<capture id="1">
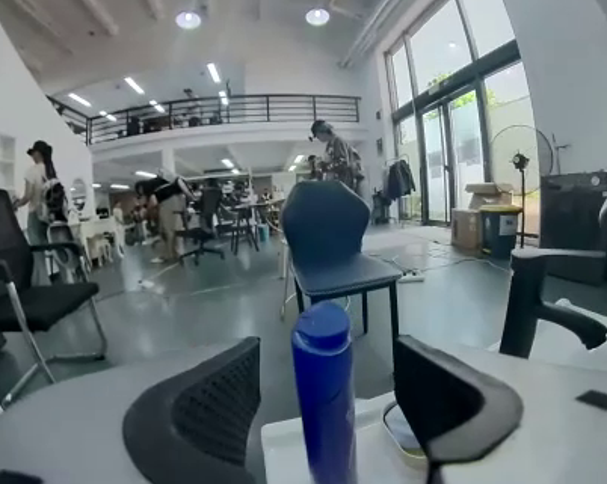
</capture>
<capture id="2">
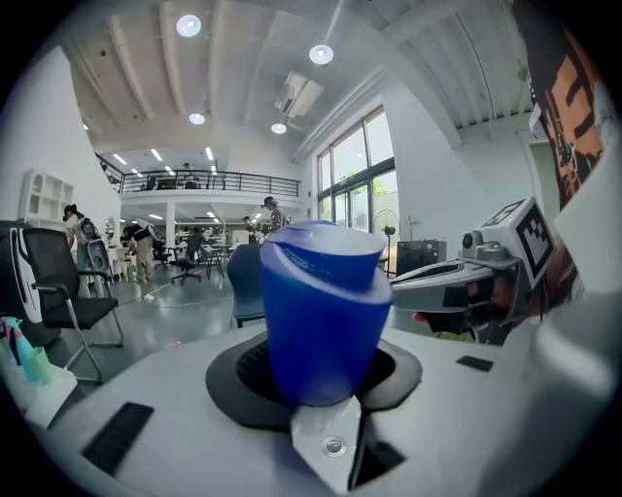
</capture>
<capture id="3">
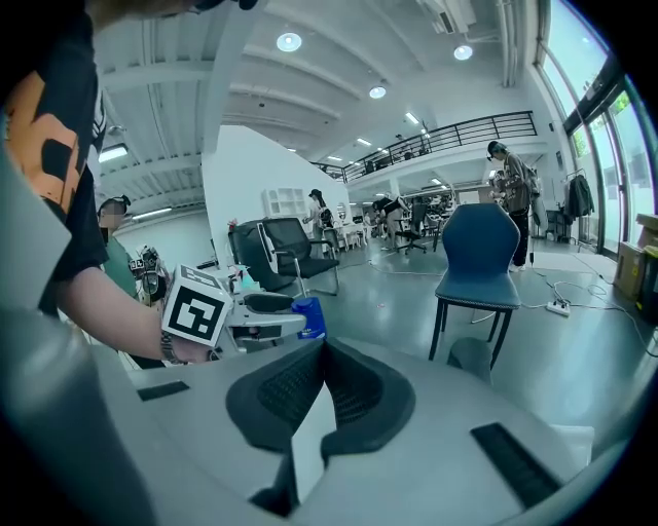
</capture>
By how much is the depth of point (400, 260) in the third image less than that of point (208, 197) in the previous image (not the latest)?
1.86 m
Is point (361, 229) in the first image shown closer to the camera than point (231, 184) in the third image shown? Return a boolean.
true
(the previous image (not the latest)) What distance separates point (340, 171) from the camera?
4.60 m
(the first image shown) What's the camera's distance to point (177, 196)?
3.07 m
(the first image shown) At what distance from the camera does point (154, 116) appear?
5.02 m
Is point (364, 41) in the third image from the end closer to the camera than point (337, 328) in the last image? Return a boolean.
false
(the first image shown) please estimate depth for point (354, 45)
4.38 m
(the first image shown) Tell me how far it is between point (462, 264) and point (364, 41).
5.54 m
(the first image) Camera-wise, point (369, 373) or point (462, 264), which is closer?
point (369, 373)
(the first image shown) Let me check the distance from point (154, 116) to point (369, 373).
7.03 m
